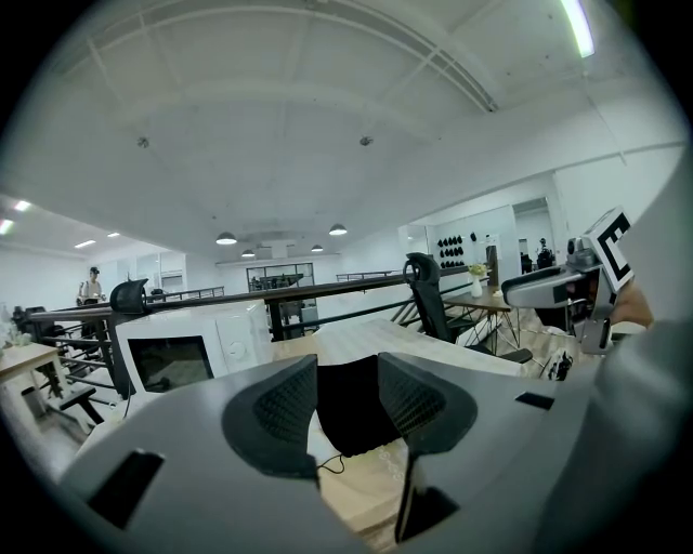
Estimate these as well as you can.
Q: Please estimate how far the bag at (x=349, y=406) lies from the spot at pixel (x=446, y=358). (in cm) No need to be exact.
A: approx. 37 cm
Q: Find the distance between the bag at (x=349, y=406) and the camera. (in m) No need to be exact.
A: approx. 0.33 m
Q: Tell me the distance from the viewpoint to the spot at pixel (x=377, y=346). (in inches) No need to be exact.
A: approx. 26 in
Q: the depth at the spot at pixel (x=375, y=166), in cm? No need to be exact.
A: approx. 316 cm
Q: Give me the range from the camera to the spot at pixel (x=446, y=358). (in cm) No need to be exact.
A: approx. 48 cm
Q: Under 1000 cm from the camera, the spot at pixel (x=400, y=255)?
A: yes
